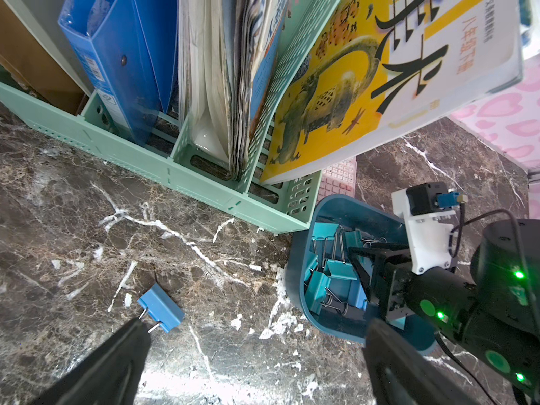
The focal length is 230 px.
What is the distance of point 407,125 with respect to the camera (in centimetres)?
16.5

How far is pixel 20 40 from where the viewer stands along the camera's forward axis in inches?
6.43

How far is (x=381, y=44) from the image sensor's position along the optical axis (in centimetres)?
20.4

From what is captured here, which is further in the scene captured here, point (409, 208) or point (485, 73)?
point (409, 208)

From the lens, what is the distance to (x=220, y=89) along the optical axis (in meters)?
0.19

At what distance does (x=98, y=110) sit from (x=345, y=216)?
0.34 m

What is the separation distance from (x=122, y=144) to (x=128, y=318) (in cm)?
18.2

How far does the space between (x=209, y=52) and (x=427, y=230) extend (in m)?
0.27

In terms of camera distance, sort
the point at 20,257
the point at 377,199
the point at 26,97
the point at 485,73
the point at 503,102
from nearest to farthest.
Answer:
1. the point at 485,73
2. the point at 26,97
3. the point at 20,257
4. the point at 377,199
5. the point at 503,102

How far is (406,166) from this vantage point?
0.48 m

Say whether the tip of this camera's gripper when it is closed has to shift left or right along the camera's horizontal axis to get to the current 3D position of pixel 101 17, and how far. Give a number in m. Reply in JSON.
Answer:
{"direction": "left", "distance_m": 0.099}

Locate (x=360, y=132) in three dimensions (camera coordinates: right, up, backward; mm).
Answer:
(74, 54, -193)

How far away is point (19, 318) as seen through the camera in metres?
0.21

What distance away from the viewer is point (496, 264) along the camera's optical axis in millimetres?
183

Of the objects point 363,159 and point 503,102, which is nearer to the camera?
point 363,159

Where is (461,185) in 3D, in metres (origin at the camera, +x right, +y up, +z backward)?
(0.425, 0.035, -0.536)

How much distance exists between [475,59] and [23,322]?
418 millimetres

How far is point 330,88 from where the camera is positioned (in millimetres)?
257

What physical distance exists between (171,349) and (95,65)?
0.28 metres

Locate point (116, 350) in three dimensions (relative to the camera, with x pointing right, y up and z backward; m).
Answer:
(-0.049, -0.045, -0.069)

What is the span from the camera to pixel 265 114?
0.29 metres

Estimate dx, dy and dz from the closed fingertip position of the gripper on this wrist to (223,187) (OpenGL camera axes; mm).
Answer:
(-42, 64, -133)

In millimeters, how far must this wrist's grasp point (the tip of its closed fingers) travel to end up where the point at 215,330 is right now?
224

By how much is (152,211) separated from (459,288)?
1.111 feet

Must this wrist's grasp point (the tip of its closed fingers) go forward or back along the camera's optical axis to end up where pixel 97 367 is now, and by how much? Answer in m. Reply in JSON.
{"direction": "back", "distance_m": 0.033}

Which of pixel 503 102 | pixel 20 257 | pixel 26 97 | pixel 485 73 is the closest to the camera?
pixel 485 73
